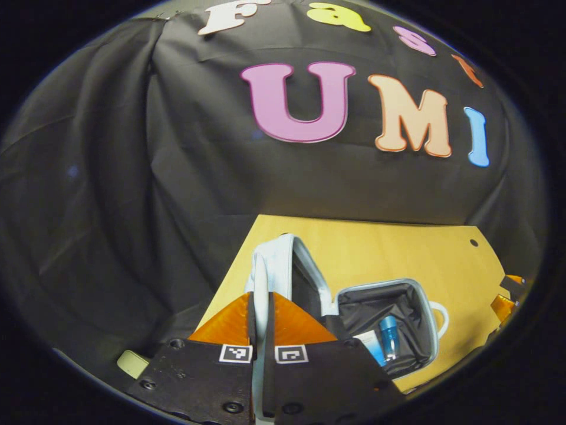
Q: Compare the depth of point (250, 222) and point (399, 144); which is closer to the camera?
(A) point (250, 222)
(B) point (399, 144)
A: B
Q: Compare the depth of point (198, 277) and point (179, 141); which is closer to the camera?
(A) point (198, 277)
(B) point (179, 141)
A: B
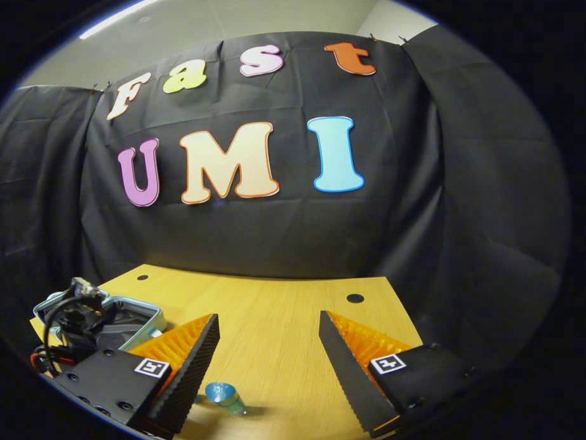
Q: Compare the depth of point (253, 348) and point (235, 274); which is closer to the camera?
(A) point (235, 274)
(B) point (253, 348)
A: B
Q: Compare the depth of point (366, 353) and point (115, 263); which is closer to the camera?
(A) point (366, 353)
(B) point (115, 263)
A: A
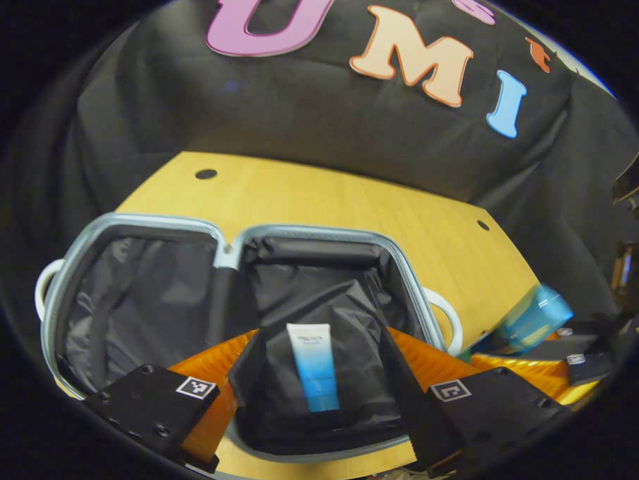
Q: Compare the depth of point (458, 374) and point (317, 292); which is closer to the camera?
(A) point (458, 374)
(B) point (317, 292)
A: A
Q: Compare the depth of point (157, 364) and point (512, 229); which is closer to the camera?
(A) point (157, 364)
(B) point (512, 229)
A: A
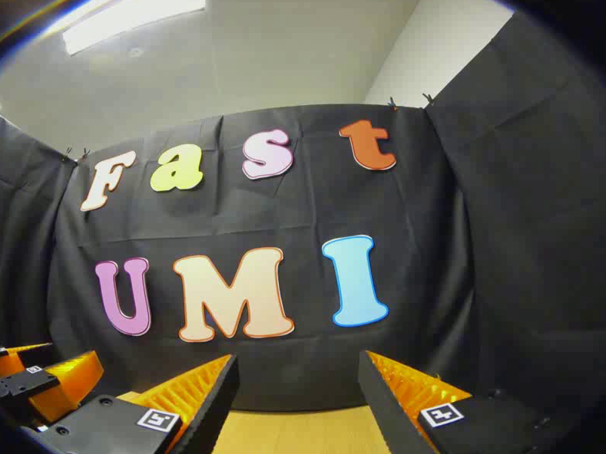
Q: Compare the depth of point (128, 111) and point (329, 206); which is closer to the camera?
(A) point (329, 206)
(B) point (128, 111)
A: A
